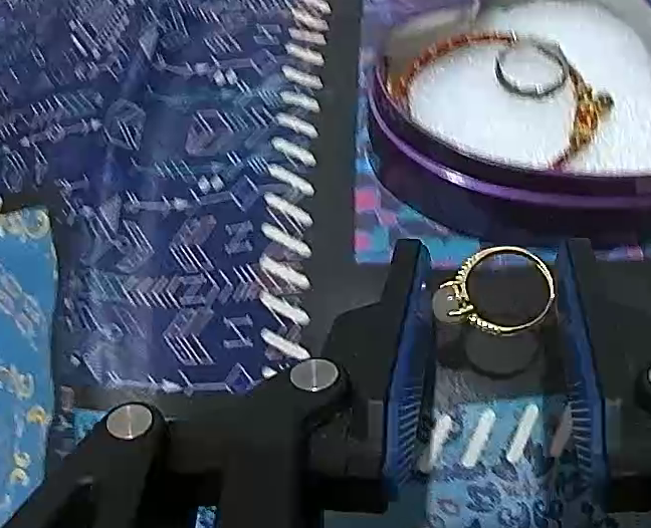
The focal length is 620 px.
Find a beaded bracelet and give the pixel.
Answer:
[587, 109]

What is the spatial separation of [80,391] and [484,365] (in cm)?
11.7

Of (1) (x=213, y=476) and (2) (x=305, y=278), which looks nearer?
(1) (x=213, y=476)

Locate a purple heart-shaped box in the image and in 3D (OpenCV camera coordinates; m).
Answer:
(543, 187), at (0.054, -0.019, 0.147)

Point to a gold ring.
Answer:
(499, 289)

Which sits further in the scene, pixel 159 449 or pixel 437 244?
pixel 437 244

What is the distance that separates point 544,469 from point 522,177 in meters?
0.073

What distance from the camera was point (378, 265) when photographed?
167 mm

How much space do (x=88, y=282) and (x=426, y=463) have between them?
113 mm

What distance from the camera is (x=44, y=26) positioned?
0.775ft

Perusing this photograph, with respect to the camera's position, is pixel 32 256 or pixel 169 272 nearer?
pixel 169 272

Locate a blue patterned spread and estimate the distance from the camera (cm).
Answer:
(144, 80), 20.6 cm

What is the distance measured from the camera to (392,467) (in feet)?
0.258

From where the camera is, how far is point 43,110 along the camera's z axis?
0.740 feet

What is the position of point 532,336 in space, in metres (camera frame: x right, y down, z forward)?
(0.051, 0.020, 0.150)

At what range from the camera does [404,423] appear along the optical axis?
0.277 feet

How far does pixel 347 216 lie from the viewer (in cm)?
17.6

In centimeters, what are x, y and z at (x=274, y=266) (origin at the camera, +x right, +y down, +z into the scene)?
(-1.4, 0.1, 17.1)

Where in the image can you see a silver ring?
(528, 70)

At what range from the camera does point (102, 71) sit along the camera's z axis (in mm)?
213

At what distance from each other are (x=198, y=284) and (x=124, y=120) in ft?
0.218

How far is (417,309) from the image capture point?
0.107 metres
